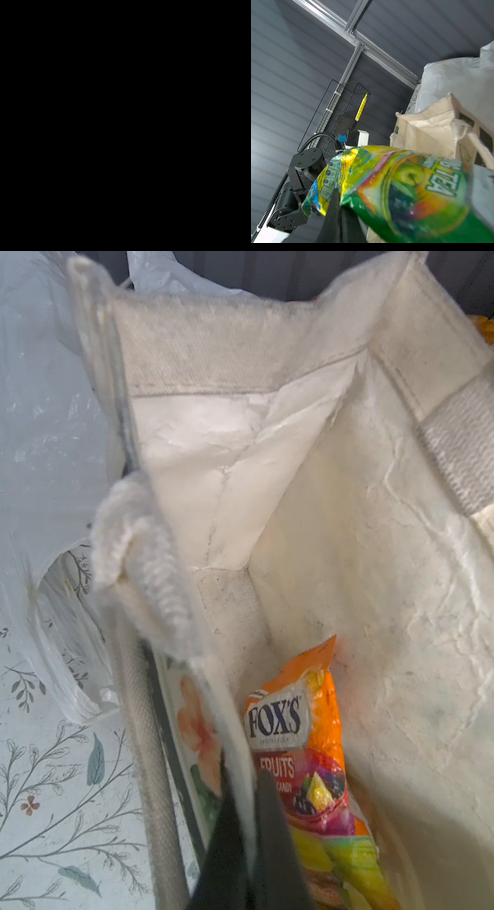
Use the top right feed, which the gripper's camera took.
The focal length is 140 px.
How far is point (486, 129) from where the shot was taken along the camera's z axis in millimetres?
354

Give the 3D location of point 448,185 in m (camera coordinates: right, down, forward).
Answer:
(0.035, 0.029, 0.076)

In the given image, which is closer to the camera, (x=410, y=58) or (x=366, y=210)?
(x=366, y=210)

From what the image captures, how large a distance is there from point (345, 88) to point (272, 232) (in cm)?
57.5

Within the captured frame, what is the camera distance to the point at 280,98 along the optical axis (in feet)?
1.784

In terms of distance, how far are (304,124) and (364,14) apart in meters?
0.520

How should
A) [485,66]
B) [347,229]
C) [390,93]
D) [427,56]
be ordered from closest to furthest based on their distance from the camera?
[347,229] → [485,66] → [427,56] → [390,93]

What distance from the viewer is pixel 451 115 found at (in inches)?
11.51

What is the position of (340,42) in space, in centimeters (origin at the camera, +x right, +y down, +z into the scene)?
(-16.2, -37.4, 66.1)

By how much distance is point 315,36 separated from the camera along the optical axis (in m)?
0.602

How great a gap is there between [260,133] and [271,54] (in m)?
0.335

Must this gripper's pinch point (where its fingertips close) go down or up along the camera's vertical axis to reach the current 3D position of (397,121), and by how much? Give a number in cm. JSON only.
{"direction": "up", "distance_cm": 4.9}

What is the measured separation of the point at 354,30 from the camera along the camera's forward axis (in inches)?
25.72

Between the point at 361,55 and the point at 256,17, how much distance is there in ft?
1.645

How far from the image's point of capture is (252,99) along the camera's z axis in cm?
49.3

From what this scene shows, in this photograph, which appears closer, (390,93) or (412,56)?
(412,56)

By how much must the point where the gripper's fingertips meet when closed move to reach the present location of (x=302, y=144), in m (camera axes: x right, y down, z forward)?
(-0.314, 0.057, 0.506)

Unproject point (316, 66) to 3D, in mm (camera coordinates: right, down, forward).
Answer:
(-273, -250, 611)

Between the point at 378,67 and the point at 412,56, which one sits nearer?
the point at 412,56

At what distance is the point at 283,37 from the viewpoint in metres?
0.536

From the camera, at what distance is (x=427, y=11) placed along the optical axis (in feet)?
1.594

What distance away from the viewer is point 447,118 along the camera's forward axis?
30.6 cm

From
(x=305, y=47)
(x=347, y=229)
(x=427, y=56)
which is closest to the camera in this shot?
(x=347, y=229)

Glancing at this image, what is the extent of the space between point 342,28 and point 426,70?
42.6cm

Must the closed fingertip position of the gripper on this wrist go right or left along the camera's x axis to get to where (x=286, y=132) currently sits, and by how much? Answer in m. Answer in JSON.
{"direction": "left", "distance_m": 0.377}

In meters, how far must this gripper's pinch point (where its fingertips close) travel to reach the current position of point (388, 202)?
0.039

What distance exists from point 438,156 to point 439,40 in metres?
0.609
